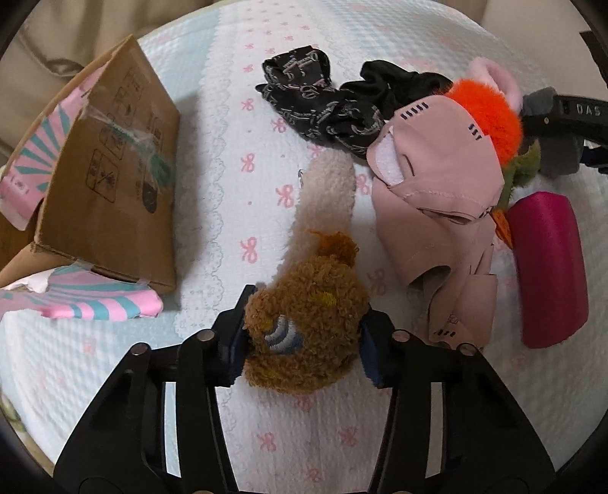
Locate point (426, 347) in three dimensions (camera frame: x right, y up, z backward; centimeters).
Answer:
(4.6, -4.2, -7.2)

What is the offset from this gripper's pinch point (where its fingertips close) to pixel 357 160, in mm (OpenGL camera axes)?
(33, 80, -7)

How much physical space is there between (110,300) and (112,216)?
48 millimetres

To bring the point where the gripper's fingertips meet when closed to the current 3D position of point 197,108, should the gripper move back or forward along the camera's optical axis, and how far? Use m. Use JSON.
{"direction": "forward", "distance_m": 0.041}

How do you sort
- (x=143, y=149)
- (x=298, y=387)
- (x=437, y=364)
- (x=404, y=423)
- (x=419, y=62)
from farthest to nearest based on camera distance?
1. (x=419, y=62)
2. (x=143, y=149)
3. (x=298, y=387)
4. (x=437, y=364)
5. (x=404, y=423)

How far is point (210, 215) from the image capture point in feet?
0.461

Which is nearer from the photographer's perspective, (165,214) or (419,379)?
(419,379)

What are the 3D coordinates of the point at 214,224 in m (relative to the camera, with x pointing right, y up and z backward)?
(-0.056, 0.007, -0.139)

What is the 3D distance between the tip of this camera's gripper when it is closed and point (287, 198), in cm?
5.8

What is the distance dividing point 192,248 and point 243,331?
0.075 meters

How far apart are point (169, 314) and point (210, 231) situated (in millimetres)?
60

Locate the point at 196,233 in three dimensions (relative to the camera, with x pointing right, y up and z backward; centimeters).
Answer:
(-6.9, 0.1, -13.8)

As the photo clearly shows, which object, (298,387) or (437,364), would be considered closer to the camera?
(437,364)

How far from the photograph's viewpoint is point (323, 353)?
8.4cm

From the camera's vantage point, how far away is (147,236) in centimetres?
10.7

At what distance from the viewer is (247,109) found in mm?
164

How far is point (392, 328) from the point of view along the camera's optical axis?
0.269ft

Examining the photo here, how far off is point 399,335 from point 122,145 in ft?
0.514

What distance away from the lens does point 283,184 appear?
0.463 feet

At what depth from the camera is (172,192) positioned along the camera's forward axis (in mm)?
146

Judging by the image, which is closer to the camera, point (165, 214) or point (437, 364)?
point (437, 364)

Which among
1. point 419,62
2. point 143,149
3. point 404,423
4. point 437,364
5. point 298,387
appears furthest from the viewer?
point 419,62

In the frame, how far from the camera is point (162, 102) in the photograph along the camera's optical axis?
136 mm

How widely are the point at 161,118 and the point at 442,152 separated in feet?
0.602

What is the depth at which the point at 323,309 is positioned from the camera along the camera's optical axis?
8.6 centimetres

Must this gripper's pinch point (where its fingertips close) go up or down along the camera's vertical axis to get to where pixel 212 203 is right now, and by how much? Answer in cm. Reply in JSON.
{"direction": "up", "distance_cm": 5.5}

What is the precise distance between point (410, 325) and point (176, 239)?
15.0cm
